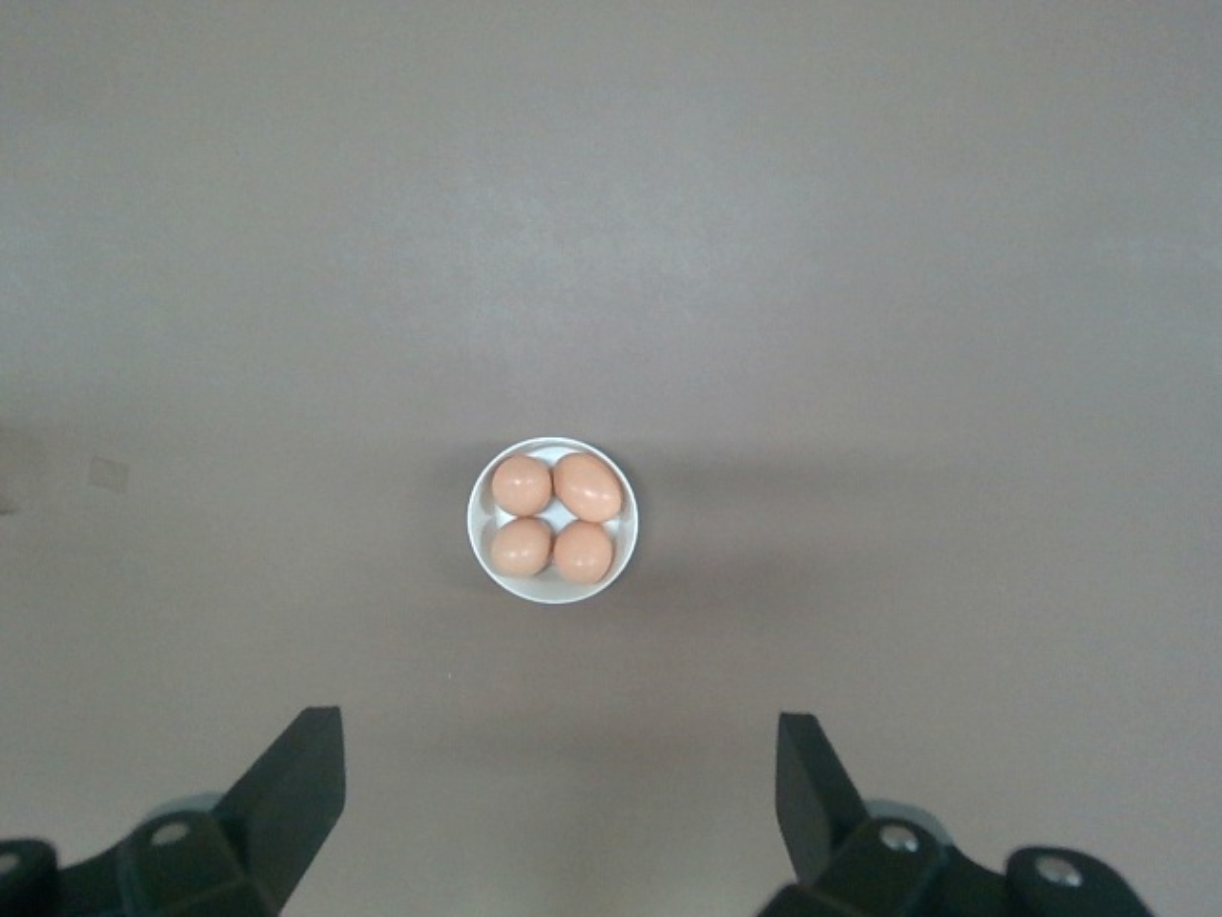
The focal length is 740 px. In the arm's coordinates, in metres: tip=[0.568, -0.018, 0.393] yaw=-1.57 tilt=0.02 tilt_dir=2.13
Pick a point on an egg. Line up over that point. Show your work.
Egg: at (587, 486)
Spot straight below the gripper: (606, 481)
Error right in the picture ≈ -0.013 m
Error up in the picture ≈ -0.003 m
Picture right, in the arm's axes = (cos(yaw), sin(yaw)) = (cos(-1.57), sin(-1.57)) = (0.001, -1.000)
Picture up, in the arm's axes = (-sin(yaw), cos(yaw)) = (1.000, 0.001)
Move = error right · picture right + error up · picture up = -0.013 · (0.001, -1.000) + (-0.003) · (1.000, 0.001) = (-0.003, 0.013) m
Goal = tip + move = (0.568, -0.018) + (-0.003, 0.013) = (0.565, -0.005) m
Distance to move = √((-0.003)² + 0.013²) = 0.013 m
Already lined up (within 0.02 m)? 0.013 < 0.02, so yes
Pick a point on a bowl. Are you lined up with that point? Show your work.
Bowl: at (545, 587)
Spot straight below the gripper: (606, 481)
Error right in the picture ≈ -0.045 m
Error up in the picture ≈ -0.079 m
Picture right, in the arm's axes = (cos(yaw), sin(yaw)) = (cos(-1.57), sin(-1.57)) = (0.001, -1.000)
Picture up, in the arm's axes = (-sin(yaw), cos(yaw)) = (1.000, 0.001)
Move = error right · picture right + error up · picture up = -0.045 · (0.001, -1.000) + (-0.079) · (1.000, 0.001) = (-0.079, 0.045) m
Goal = tip + move = (0.568, -0.018) + (-0.079, 0.045) = (0.489, 0.027) m
Distance to move = √((-0.079)² + 0.045²) = 0.091 m
Lined up (within 0.02 m)? 0.091 ≥ 0.02, so no
